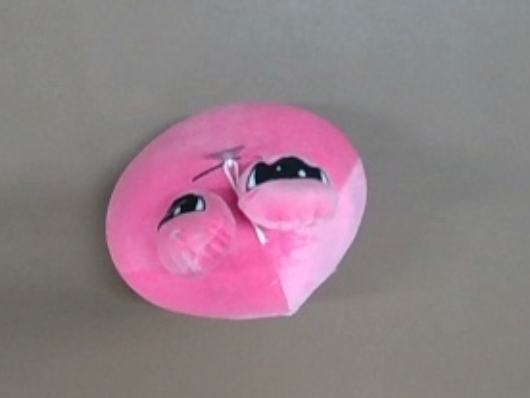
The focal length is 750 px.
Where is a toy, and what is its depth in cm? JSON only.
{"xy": [240, 212], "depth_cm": 44.7}
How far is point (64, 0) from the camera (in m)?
0.581
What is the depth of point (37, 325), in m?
0.624
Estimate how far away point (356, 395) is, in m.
0.624
